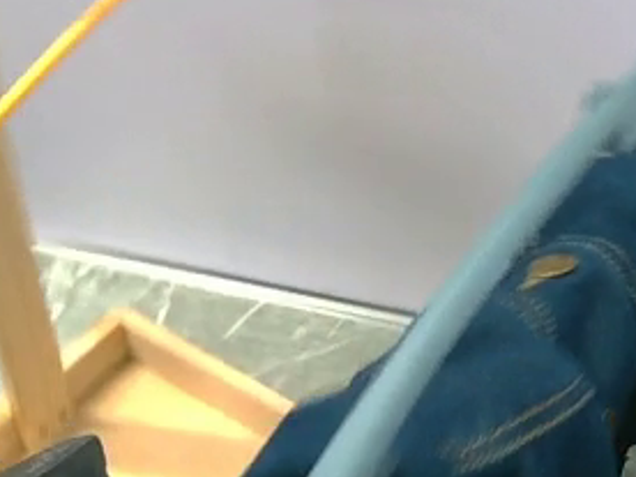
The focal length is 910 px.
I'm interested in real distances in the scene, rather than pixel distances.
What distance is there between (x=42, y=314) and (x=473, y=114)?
1.202ft

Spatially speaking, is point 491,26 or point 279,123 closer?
point 491,26

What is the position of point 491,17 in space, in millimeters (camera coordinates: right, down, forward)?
(128, -160, 677)

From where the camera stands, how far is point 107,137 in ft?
2.812

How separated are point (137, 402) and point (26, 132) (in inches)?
10.92

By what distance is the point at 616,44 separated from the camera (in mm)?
659

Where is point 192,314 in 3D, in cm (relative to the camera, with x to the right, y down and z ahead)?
(-11.9, 7.4, 87.8)

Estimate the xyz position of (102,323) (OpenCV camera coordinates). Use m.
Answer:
(-0.186, 0.075, 0.797)

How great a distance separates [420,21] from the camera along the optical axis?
697mm

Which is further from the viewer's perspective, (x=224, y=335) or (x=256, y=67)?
(x=224, y=335)

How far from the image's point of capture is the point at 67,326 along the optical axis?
86.5 centimetres

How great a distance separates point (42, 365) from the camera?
27.84 inches

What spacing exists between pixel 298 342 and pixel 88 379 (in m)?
0.192

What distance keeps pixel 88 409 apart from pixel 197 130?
260mm

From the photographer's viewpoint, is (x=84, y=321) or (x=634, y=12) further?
(x=84, y=321)

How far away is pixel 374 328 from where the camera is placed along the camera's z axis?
86.6 cm

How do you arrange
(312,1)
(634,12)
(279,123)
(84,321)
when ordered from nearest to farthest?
(634,12) → (312,1) → (279,123) → (84,321)

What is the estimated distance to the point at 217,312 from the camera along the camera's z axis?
0.881 m

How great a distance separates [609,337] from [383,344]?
0.538 metres

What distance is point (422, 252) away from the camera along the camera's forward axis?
0.844 m

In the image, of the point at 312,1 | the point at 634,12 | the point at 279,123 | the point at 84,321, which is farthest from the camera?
the point at 84,321

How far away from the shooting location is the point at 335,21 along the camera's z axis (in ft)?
2.356

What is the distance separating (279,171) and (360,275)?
0.440 feet
